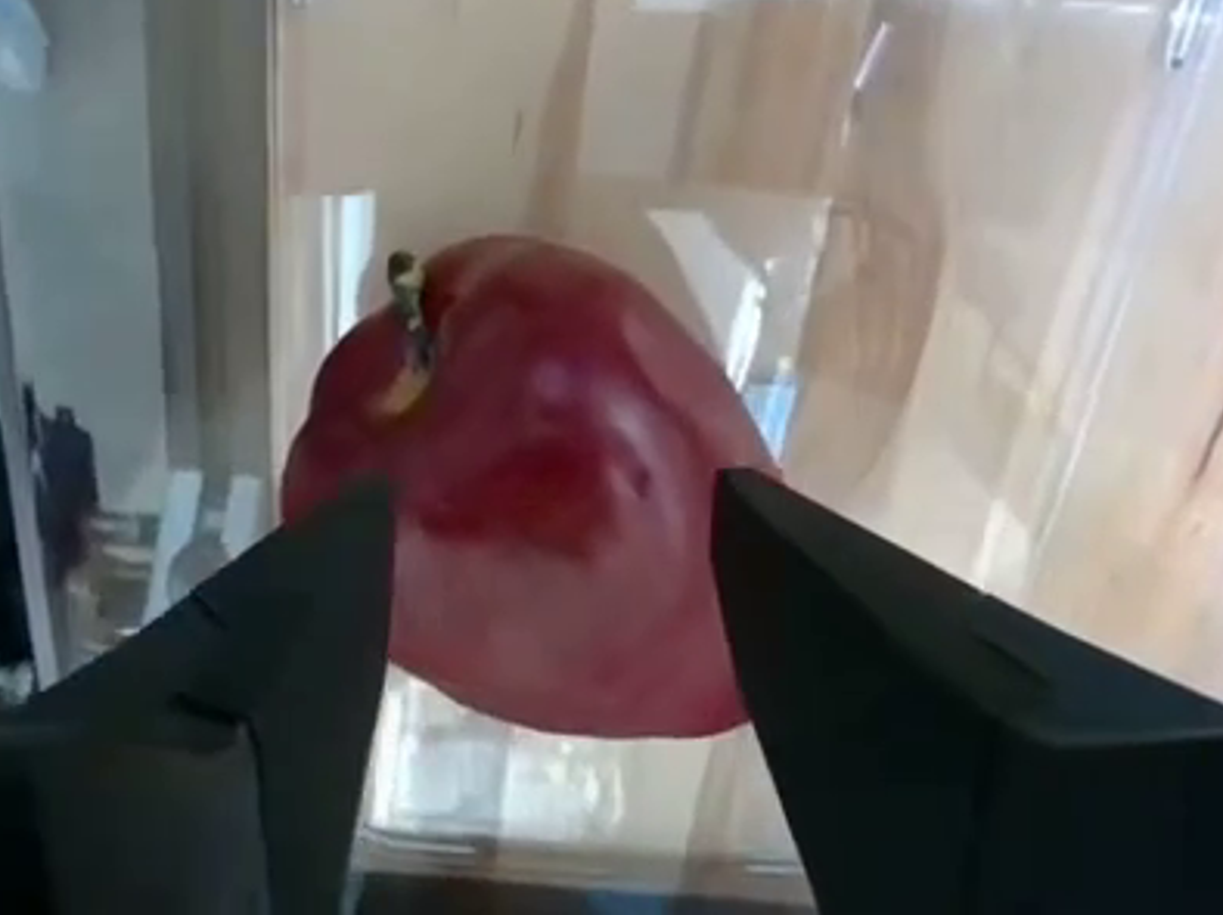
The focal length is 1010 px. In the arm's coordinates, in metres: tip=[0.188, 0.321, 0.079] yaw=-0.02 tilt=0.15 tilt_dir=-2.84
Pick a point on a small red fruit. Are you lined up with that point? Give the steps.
Small red fruit: pixel (535, 544)
Where the gripper would land: (591, 454)
Offset right in the picture ≈ -0.007 m
Offset up in the picture ≈ -0.012 m
Picture right, in the arm's axes = (cos(yaw), sin(yaw)) = (cos(-0.02), sin(-0.02)) = (1.000, -0.020)
Picture up, in the arm's axes = (-sin(yaw), cos(yaw)) = (0.020, 1.000)
Move = offset right * picture right + offset up * picture up = -0.007 * (1.000, -0.020) + (-0.012) * (0.020, 1.000) = (-0.007, -0.012) m
Target = tip + move = (0.188, 0.321) + (-0.007, -0.012) = (0.181, 0.309) m
Length of the move = sqrt((-0.007)^2 + (-0.012)^2) = 0.014 m
Lined up (within 0.02 m)? 0.014 < 0.02, so yes
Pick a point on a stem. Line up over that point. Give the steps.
Stem: pixel (405, 308)
Where the gripper would land: (591, 454)
Offset right in the picture ≈ -0.028 m
Offset up in the picture ≈ 0.009 m
Picture right, in the arm's axes = (cos(yaw), sin(yaw)) = (cos(-0.02), sin(-0.02)) = (1.000, -0.020)
Picture up, in the arm's axes = (-sin(yaw), cos(yaw)) = (0.020, 1.000)
Move = offset right * picture right + offset up * picture up = -0.028 * (1.000, -0.020) + 0.009 * (0.020, 1.000) = (-0.028, 0.010) m
Target = tip + move = (0.188, 0.321) + (-0.028, 0.010) = (0.160, 0.331) m
Length of the move = sqrt((-0.028)^2 + 0.010^2) = 0.030 m
Lined up before the move (within 0.02 m)? 0.030 >= 0.02, so no
